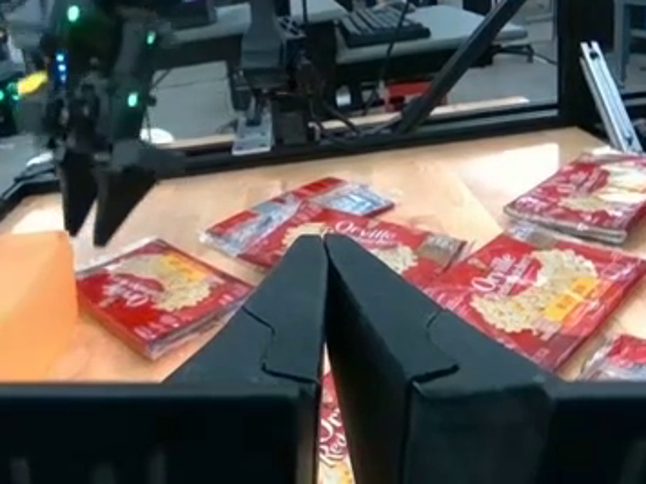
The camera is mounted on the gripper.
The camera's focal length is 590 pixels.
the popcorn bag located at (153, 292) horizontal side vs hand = Left.
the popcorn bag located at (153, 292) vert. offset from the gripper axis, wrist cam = Down 20.1cm.
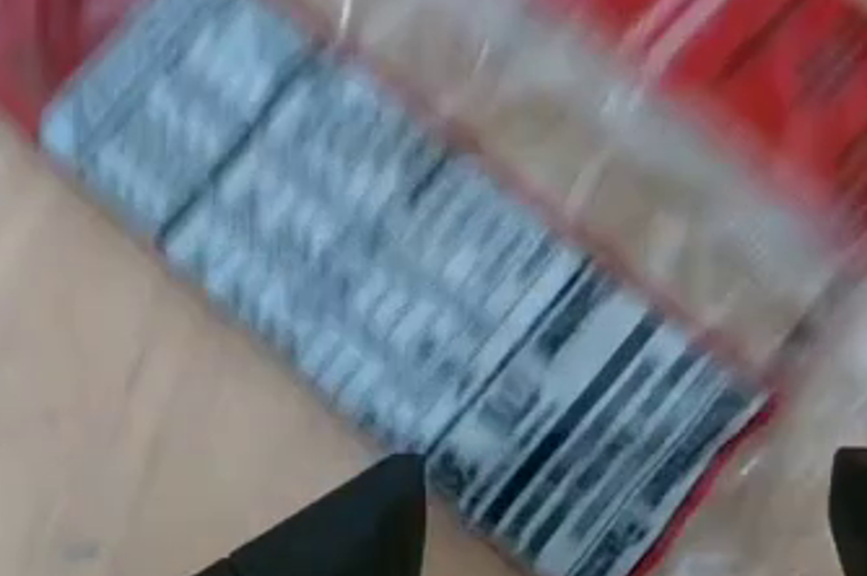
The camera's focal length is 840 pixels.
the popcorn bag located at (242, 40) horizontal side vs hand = Left.
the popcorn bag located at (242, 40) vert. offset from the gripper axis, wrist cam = Up 5.6cm.
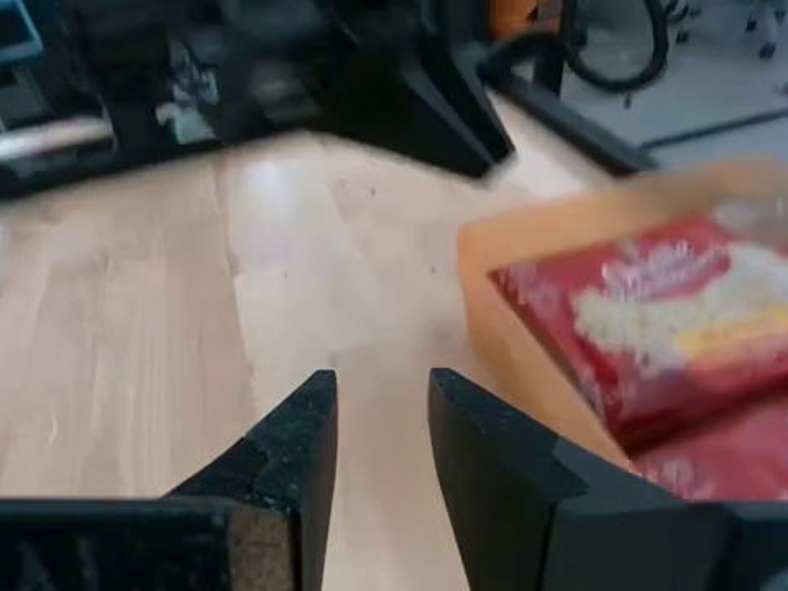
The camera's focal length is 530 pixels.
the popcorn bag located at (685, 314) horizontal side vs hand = Right.
